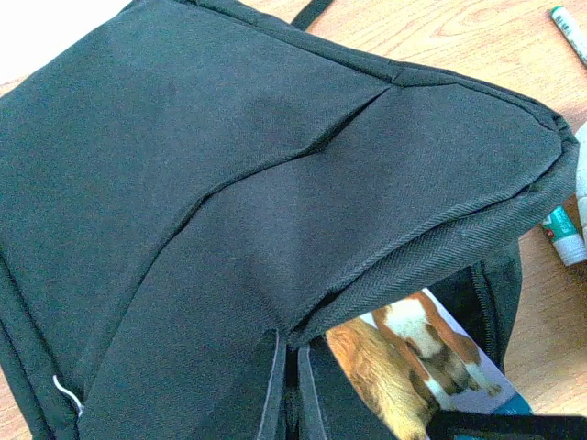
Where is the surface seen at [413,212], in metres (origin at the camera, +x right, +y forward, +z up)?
(0.038, 0.112, 0.003)

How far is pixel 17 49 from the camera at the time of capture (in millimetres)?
429

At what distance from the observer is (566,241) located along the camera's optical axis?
11.33 inches

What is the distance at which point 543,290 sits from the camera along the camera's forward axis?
292mm

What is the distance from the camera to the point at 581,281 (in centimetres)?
29.1

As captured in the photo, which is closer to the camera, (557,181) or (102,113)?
(557,181)

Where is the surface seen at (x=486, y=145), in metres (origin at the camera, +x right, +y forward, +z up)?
(0.068, 0.123, 0.026)

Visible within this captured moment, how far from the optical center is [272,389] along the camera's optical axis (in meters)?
0.07

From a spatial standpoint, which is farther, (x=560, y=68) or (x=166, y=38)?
(x=560, y=68)

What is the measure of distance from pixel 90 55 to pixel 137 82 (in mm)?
73

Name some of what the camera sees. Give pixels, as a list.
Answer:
- student bag [230, 183]

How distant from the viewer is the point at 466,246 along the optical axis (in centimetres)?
10.3

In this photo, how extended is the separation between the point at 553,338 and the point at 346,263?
0.868 ft

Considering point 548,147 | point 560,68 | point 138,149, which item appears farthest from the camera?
point 560,68

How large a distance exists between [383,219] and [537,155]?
55mm

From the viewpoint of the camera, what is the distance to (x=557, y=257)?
300 millimetres

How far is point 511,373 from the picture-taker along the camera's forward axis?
0.27 meters

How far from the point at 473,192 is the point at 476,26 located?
0.39m
